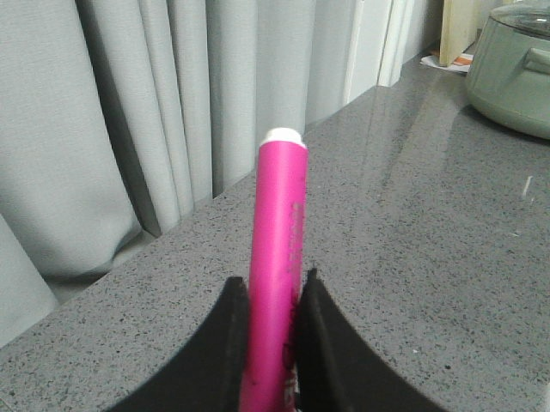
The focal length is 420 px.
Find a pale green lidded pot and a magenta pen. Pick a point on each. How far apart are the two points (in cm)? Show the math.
Pale green lidded pot: pixel (516, 69), depth ~ 54.4 cm
Magenta pen: pixel (277, 266), depth ~ 10.5 cm
Difference across the image ~ 35.0 cm
Depth difference = 54.4 - 10.5 = 43.9 cm
Distance = sqrt(difference across the image**2 + depth difference**2) = sqrt(35.0**2 + 43.9**2) = 56.1 cm
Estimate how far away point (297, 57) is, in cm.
50.9
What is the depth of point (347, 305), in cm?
32.7
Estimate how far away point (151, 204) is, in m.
0.411
